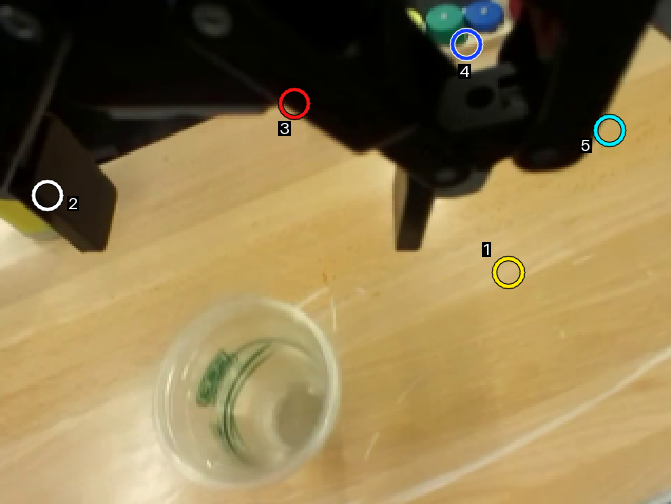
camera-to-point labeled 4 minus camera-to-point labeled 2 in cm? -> 37.7 cm
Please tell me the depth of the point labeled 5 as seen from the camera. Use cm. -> 43.5 cm
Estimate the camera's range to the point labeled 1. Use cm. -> 38.9 cm
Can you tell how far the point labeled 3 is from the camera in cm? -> 8.5 cm
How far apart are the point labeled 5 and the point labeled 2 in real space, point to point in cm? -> 44.1 cm
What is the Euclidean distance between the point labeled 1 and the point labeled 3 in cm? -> 33.7 cm
